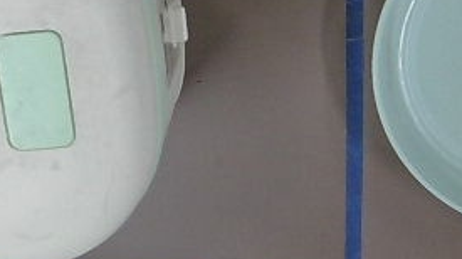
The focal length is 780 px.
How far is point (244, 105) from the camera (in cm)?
47.5
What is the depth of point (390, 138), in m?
0.442
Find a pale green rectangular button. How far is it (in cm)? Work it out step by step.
Position in the image: (32, 68)
Endpoints: (26, 33), (43, 148)
Size in pixels = sqrt((43 - 26)**2 + (148 - 33)**2) = 116 px
Physical size ~ 4.4 cm
Distance from the camera = focal length * physical size / size in pixels = 780 * 4.4 / 116 = 29.6 cm
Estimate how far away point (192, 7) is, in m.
0.466
